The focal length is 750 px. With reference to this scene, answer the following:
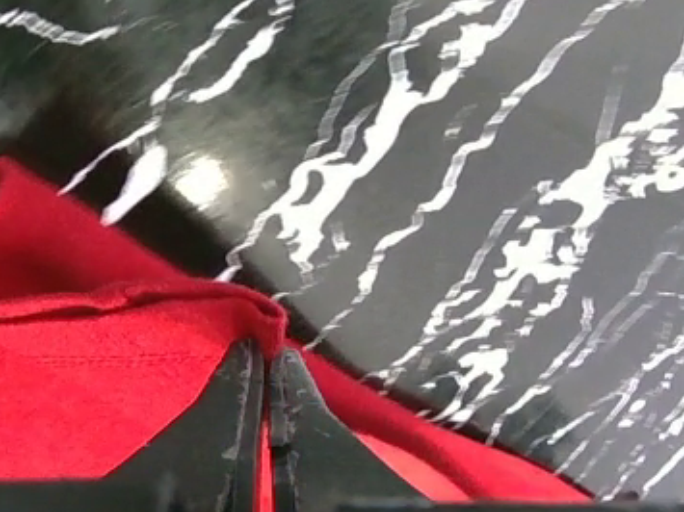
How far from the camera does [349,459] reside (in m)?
0.089

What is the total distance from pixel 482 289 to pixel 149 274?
5.58 inches

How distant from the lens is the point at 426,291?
279 millimetres

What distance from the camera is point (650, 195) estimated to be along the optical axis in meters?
0.316

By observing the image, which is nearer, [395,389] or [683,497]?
[395,389]

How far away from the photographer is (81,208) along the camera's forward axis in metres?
0.190

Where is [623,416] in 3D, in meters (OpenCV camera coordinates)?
(0.149, 0.086, 0.410)

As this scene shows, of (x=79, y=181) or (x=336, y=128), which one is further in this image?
(x=336, y=128)

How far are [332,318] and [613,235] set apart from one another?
0.131m

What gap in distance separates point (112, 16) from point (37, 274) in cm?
6.6

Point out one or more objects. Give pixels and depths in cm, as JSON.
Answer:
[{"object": "red t-shirt", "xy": [47, 399], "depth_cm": 20.8}]

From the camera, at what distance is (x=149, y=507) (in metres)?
0.039

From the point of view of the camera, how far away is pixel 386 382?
0.295 meters

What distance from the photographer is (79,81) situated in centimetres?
17.7

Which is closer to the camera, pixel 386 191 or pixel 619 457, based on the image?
pixel 386 191

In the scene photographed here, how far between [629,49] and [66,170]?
0.628ft

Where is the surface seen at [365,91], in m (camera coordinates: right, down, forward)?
(0.006, -0.048, 0.219)

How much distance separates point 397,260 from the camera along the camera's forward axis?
263 millimetres
